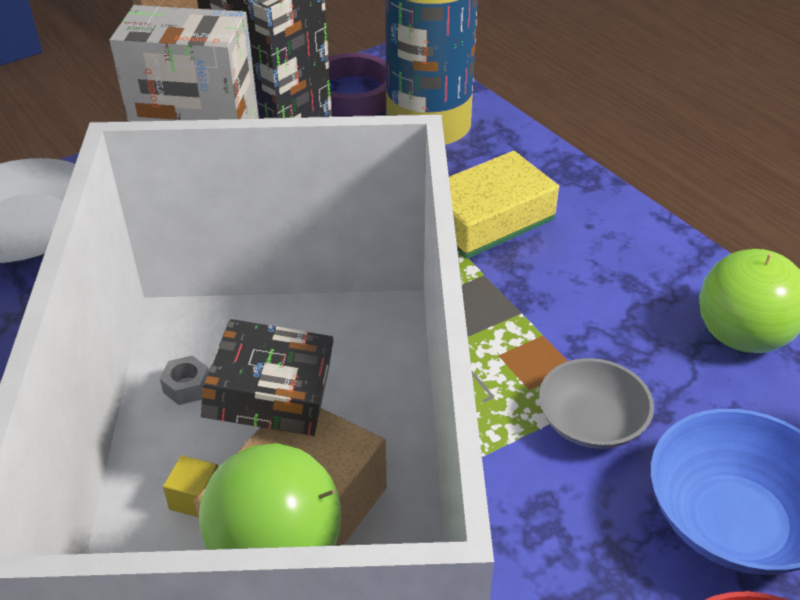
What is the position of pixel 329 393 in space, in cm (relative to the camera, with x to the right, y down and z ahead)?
(-5.4, 7.2, 76.6)

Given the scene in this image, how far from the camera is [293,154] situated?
0.75m

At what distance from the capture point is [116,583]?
469 mm

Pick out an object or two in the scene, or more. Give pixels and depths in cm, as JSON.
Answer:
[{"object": "sponge", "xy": [499, 202], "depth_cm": 87.8}]

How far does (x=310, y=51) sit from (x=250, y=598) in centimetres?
59.5

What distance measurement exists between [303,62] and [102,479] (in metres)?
0.44

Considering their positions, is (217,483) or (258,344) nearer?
(217,483)

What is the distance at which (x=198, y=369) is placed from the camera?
2.498ft

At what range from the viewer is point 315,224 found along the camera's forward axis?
797 millimetres

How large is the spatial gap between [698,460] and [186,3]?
5.949ft

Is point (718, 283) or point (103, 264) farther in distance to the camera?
point (718, 283)

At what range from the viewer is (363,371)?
2.566 ft

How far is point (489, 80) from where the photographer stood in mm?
2265

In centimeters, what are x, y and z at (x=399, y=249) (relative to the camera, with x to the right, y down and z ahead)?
(0.0, -4.1, 81.8)

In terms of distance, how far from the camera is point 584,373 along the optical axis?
2.509 ft

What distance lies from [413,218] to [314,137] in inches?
4.26

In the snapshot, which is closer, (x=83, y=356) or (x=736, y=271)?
(x=83, y=356)

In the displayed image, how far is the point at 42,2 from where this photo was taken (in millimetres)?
2547
